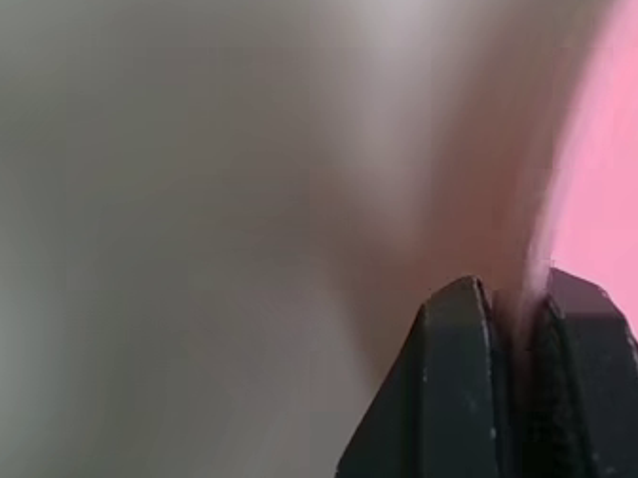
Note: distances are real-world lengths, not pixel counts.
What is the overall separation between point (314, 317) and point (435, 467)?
5.6cm

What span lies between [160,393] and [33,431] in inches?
0.62

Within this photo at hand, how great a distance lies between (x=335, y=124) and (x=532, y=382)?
6.5 cm

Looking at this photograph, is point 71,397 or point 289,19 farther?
point 289,19

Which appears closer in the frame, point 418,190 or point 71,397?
point 71,397

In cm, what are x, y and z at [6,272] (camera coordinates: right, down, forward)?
(-3.7, 0.4, 9.5)

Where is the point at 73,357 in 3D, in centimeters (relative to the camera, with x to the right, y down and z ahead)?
(-3.0, 1.5, 9.7)

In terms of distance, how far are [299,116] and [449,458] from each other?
0.243 feet

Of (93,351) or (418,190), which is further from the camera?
(418,190)

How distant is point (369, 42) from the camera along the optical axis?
0.14 m

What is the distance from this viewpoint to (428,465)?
0.06 metres

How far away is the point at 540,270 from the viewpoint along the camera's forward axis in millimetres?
89

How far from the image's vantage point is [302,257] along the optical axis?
0.389ft

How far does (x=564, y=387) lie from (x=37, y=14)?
0.08 m

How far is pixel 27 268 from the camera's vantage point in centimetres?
9.7

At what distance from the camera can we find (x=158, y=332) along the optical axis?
103 millimetres

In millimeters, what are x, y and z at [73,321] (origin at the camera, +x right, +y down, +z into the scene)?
(-30, 10, 98)

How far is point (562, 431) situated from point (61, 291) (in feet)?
0.21

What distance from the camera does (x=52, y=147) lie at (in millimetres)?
101

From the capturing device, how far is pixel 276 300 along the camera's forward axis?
0.373ft

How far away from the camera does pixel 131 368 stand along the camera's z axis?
101mm
